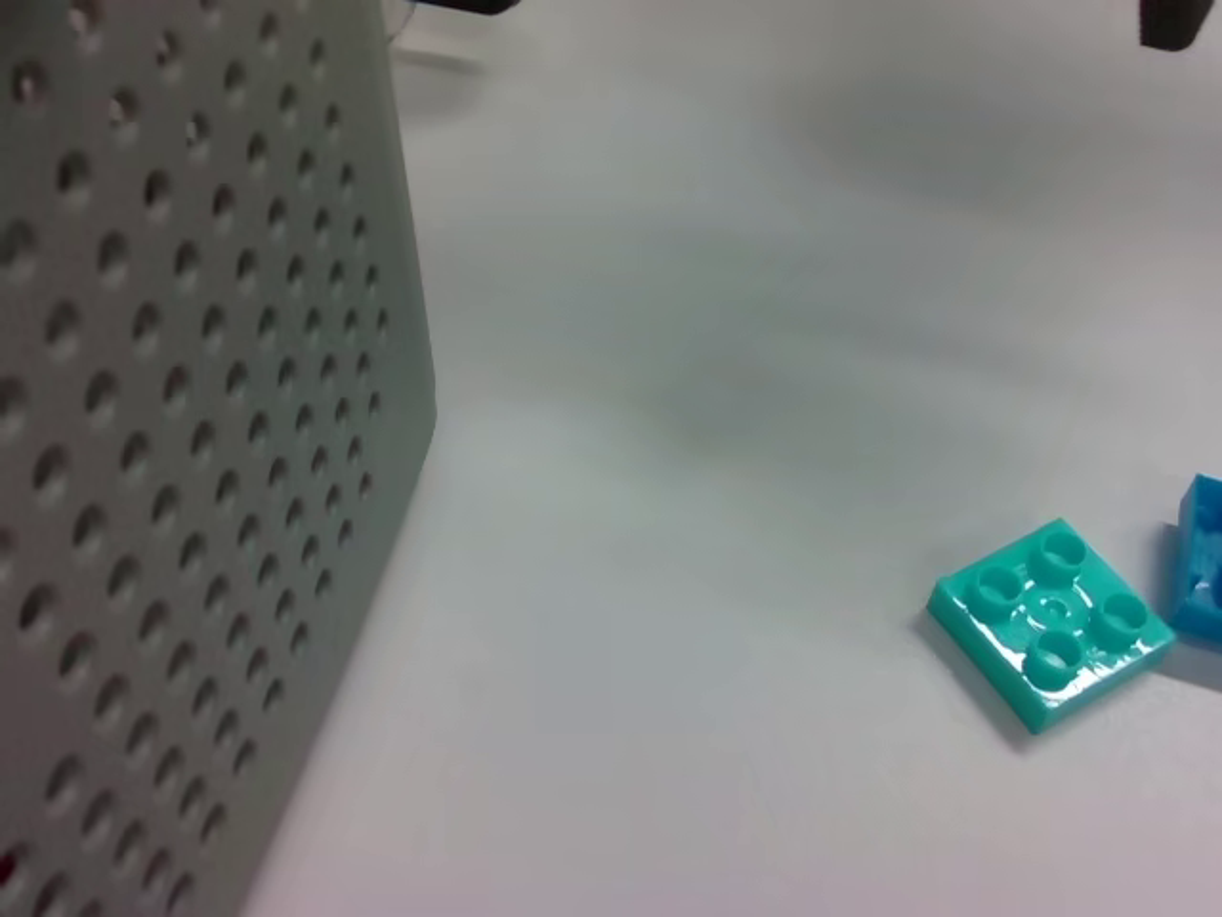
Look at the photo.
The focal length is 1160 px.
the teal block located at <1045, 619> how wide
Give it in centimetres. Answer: Looks like 3.2 cm.
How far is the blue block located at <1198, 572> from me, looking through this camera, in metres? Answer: It's 0.225 m away.
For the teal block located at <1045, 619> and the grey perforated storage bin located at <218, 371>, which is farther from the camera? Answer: The teal block is more distant.
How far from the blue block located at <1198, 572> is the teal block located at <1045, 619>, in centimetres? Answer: My estimate is 3.3 cm.
